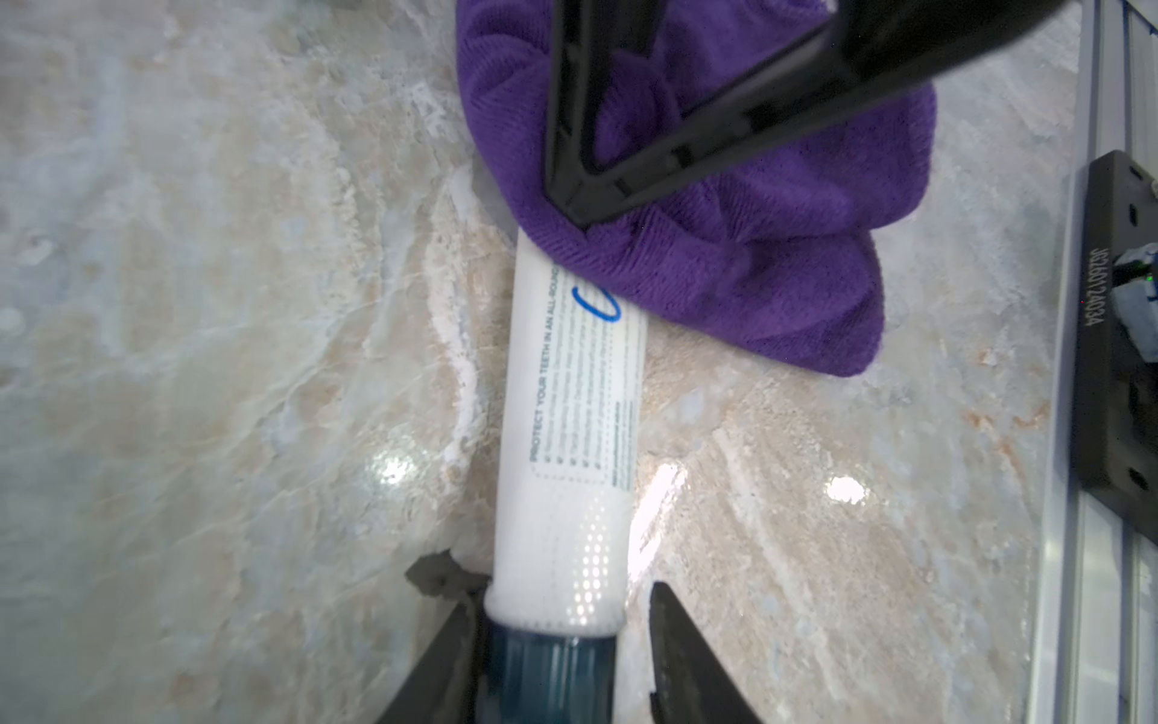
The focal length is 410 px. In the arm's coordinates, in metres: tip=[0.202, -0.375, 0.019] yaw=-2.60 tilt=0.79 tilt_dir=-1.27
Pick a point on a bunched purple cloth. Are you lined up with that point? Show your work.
Bunched purple cloth: pixel (739, 250)
Where the gripper would land if it went straight down: (574, 592)
Error right in the picture ≈ 0.045 m
Error up in the picture ≈ 0.082 m
Picture right, in the arm's axes = (cos(yaw), sin(yaw)) = (cos(-2.60), sin(-2.60)) = (-0.857, -0.516)
Picture up, in the arm's axes = (-sin(yaw), cos(yaw)) = (0.516, -0.857)
Move = error right * picture right + error up * picture up = 0.045 * (-0.857, -0.516) + 0.082 * (0.516, -0.857) = (0.004, -0.093) m
Goal = tip + move = (0.202, -0.375) + (0.004, -0.093) = (0.206, -0.468) m
Length of the move = sqrt(0.004^2 + (-0.093)^2) = 0.093 m
Lined up (within 0.02 m)? 0.093 >= 0.02, so no
